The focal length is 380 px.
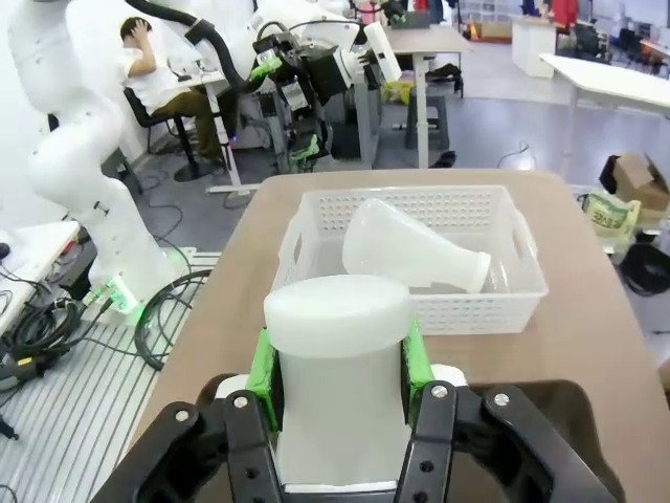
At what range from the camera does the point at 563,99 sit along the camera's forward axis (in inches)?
125.83

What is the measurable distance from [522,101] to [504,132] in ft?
3.47

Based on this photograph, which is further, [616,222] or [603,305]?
[616,222]

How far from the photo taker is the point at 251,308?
49.0 cm

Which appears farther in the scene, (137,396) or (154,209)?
(154,209)

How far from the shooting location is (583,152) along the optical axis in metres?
2.38

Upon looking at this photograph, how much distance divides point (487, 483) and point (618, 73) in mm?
1912

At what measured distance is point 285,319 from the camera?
11.6 centimetres

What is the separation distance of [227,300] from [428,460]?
468 mm

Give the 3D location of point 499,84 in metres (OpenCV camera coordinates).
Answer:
(1.747, -1.910, 3.606)

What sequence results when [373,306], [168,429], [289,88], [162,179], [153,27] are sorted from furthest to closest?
[162,179]
[153,27]
[289,88]
[373,306]
[168,429]

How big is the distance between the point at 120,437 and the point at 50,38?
0.65 m

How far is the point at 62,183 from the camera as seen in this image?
486 millimetres

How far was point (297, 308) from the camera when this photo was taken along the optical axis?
0.390 feet

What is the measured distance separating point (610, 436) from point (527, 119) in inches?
128.70

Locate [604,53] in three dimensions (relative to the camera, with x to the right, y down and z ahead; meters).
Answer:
(3.547, -2.749, 3.664)

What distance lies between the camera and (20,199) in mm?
1678

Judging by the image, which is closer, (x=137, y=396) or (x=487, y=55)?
(x=137, y=396)

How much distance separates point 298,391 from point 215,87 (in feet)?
8.25

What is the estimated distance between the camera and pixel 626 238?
4.803 ft

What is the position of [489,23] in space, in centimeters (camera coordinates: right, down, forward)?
(205.0, -323.4, 423.9)

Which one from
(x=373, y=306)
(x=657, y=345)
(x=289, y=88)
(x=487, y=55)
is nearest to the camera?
(x=373, y=306)

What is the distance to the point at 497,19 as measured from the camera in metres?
4.17
